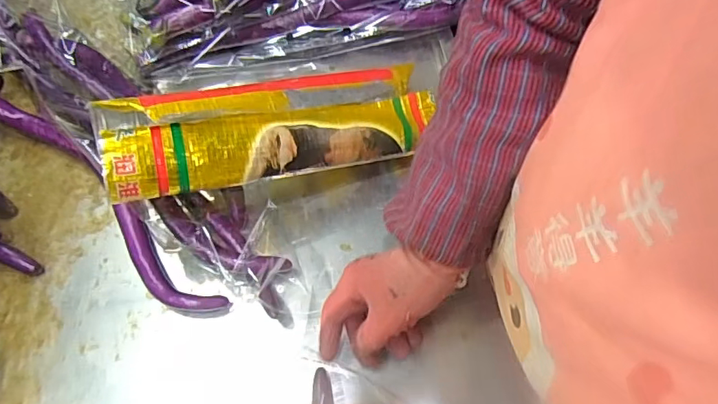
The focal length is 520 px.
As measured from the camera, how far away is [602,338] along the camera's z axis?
235 millimetres

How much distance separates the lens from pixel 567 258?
23.4 cm

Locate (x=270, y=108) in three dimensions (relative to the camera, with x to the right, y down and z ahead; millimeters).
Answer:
(-83, -88, 486)

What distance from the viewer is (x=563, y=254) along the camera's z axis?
0.237 m

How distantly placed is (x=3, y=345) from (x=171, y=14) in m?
0.390

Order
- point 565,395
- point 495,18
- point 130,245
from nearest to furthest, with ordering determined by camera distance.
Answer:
1. point 565,395
2. point 495,18
3. point 130,245

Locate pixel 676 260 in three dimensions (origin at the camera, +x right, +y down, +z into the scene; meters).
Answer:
(0.105, 0.020, 0.172)

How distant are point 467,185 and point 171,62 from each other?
42.2cm

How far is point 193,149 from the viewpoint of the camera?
44.5cm

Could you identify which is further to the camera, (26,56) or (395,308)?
(26,56)

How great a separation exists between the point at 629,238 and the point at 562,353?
4.68 inches

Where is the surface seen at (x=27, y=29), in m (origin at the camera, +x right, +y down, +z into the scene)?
(-0.388, -0.202, 0.607)

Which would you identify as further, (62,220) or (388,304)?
(62,220)

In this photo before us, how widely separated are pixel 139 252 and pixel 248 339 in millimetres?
141

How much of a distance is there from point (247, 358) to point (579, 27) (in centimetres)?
42.1

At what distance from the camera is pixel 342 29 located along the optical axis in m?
0.615

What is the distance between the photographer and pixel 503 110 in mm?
359

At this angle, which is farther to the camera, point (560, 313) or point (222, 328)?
point (222, 328)

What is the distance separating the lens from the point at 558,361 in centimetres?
29.1

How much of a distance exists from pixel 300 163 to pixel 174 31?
0.258 metres

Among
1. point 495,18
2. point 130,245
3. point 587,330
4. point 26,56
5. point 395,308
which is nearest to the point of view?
point 587,330

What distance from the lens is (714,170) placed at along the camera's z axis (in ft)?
0.488

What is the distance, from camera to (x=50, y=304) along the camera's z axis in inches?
20.79
